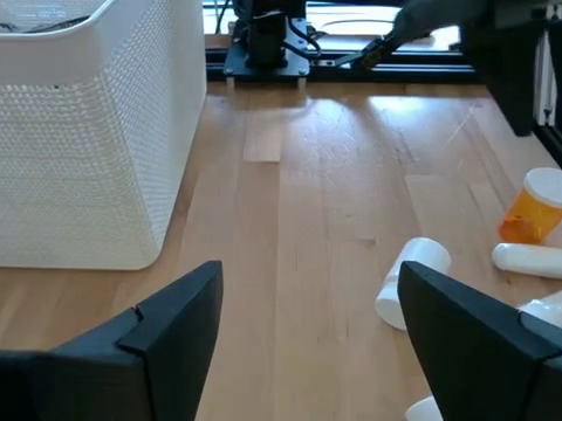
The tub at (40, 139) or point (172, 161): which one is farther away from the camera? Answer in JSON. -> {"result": "point (172, 161)"}
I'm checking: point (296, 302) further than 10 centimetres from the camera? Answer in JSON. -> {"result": true}
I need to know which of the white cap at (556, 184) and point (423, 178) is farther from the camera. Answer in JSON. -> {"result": "point (423, 178)"}
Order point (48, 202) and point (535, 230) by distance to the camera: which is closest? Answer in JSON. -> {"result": "point (48, 202)"}
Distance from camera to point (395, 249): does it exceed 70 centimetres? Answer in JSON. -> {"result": false}
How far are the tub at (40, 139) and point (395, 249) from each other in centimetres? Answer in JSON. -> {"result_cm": 30.5}
